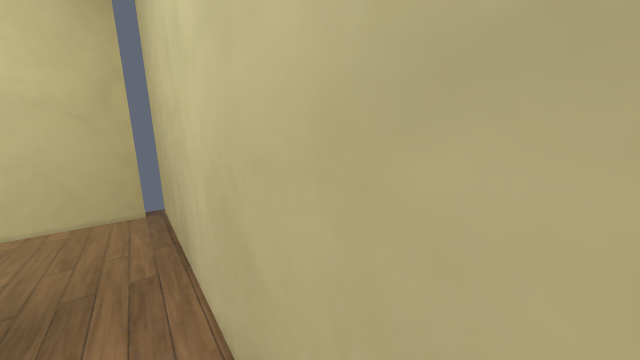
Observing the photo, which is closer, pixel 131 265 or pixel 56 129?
pixel 131 265

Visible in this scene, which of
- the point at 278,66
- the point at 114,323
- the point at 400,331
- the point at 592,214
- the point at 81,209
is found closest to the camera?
the point at 592,214

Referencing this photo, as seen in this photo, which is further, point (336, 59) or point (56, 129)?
point (56, 129)

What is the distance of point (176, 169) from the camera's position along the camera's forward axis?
153.9cm

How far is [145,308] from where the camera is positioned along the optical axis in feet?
3.95

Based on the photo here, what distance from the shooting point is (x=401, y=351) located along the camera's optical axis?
0.26m

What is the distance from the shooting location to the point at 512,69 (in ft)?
0.52

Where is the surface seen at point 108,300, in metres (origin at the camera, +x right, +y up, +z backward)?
(-1.068, -0.609, -1.274)

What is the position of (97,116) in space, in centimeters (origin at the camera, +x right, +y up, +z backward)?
(-203.2, 58.0, -230.3)

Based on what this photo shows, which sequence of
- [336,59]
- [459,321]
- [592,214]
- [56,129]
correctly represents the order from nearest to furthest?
[592,214], [459,321], [336,59], [56,129]

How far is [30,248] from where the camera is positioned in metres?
1.93

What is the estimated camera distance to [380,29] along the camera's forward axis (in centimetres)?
23.3

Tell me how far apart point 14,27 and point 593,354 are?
3362 millimetres

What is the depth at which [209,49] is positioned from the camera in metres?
0.67

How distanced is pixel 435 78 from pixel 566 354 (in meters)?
0.20

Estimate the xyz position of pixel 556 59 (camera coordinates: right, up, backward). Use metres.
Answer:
(0.133, 0.068, -0.142)

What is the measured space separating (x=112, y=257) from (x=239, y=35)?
6.429 feet

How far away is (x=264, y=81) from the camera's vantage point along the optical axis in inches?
17.16

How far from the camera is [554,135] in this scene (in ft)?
0.48

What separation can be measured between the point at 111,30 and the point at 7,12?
24.34 inches

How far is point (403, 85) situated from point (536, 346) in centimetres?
21.2

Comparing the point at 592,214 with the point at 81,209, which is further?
the point at 81,209

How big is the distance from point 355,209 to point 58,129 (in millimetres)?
2993
